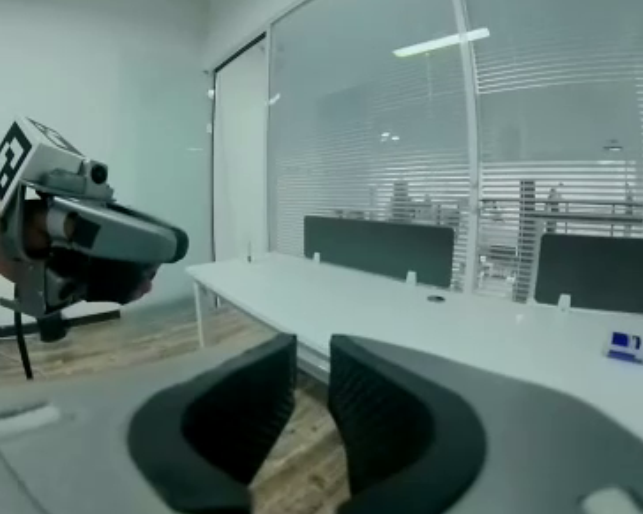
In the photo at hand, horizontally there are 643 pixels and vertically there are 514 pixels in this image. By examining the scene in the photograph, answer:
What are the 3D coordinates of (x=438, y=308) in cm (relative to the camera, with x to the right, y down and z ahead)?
(40.2, 18.5, 89.7)

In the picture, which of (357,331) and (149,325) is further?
(149,325)

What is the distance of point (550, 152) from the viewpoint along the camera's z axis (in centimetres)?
71.4

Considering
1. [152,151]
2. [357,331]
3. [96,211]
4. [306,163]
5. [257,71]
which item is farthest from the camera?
[152,151]

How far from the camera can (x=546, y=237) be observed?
752 mm

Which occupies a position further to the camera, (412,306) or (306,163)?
(306,163)

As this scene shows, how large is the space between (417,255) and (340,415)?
105.6 cm

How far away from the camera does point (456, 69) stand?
33.07 inches

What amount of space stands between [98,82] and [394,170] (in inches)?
99.63

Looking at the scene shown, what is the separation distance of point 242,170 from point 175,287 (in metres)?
1.33

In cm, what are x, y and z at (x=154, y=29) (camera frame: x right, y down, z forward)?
(-163.5, -212.6, 169.7)

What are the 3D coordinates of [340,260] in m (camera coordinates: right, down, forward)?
(0.094, 0.019, 1.355)

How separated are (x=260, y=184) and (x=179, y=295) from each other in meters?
1.45

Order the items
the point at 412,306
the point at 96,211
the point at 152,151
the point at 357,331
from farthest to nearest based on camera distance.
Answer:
the point at 152,151, the point at 412,306, the point at 357,331, the point at 96,211

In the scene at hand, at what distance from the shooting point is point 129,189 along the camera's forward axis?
6.268 ft

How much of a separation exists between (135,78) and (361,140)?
219.6 cm

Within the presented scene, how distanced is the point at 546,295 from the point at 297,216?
4.097 ft

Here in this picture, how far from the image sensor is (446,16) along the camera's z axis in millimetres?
795

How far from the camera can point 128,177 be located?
6.166ft

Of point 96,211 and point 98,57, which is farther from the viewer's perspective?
point 98,57

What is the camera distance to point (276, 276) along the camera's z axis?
4.108ft

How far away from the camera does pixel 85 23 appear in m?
1.29

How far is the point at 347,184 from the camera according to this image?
4.212 ft
